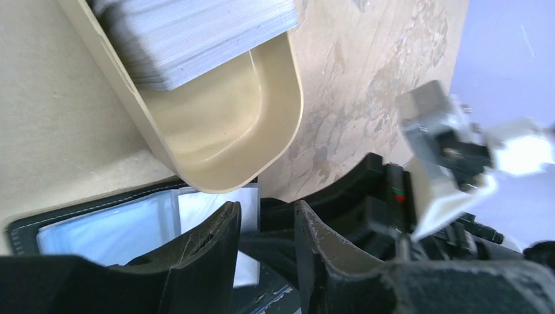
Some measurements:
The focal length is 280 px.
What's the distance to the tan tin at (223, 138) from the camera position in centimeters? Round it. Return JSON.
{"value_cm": 21}
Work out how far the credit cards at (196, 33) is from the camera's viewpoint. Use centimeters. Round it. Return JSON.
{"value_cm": 12}
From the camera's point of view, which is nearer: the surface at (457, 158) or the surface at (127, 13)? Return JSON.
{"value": "surface at (127, 13)"}
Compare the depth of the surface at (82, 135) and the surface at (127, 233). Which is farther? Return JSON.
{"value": "surface at (127, 233)"}
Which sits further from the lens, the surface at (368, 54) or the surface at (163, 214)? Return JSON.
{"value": "surface at (368, 54)"}
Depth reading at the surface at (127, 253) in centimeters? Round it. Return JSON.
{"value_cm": 18}
